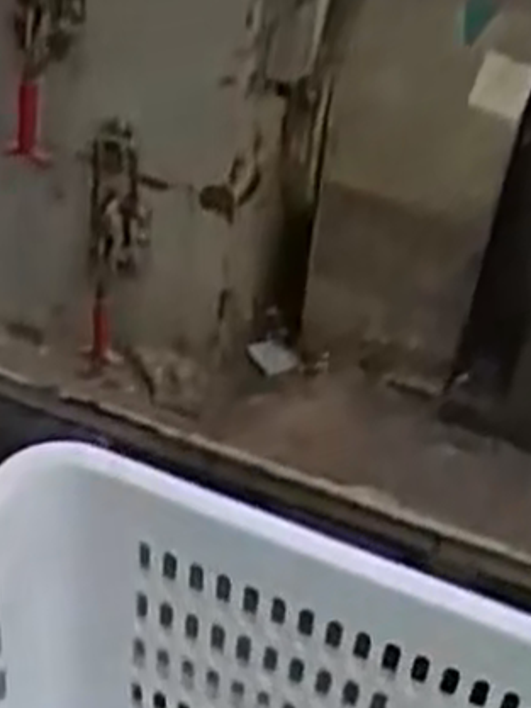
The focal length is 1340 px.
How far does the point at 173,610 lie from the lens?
2.475ft

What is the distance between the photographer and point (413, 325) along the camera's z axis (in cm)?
104.3

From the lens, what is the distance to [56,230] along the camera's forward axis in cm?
97.4

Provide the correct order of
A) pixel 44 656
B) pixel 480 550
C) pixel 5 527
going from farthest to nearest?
pixel 480 550 → pixel 44 656 → pixel 5 527

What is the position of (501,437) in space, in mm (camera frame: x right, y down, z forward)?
(181, 64, 1036)

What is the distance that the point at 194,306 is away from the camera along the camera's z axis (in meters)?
0.994

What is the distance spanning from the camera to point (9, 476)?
2.305ft

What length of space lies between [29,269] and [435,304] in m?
0.305

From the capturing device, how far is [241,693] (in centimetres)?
77.8

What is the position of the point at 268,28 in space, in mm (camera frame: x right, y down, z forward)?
(1, -199, 870)

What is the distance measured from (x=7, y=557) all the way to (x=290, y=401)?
36.4cm

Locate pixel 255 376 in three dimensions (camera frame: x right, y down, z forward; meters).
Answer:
(-0.008, 0.018, 1.088)

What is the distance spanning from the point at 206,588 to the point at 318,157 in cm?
37.5

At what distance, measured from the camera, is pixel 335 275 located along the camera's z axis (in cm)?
104.3

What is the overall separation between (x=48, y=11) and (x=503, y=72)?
318 millimetres

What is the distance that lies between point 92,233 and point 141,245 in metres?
0.036

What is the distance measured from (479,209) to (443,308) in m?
0.083

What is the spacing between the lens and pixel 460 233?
39.54 inches

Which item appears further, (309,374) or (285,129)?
(309,374)

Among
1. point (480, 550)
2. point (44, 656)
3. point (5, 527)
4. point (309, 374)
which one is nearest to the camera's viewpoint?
point (5, 527)

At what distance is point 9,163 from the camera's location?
927 millimetres

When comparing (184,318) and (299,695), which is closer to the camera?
(299,695)

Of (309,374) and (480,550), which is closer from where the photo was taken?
(480,550)
